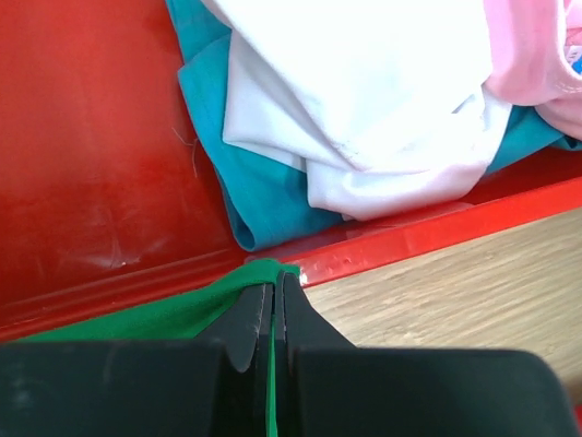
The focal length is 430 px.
Question: How do point <64, 136> and point <426, 264> compare, which is closer to the camera?
Answer: point <64, 136>

Question: Is it point <304, 268> or point <204, 20> that's farther from the camera?
Answer: point <204, 20>

Question: camera to point <523, 87> distance pls
Use cm. Number only.
Answer: 19.8

Question: Estimate depth: point <570, 292>. Use cm. Number only.
Answer: 28.9

Question: Find the real distance, not the image one, between point <64, 136> and point <523, 87>. Use cm. Number only.
Answer: 22.3

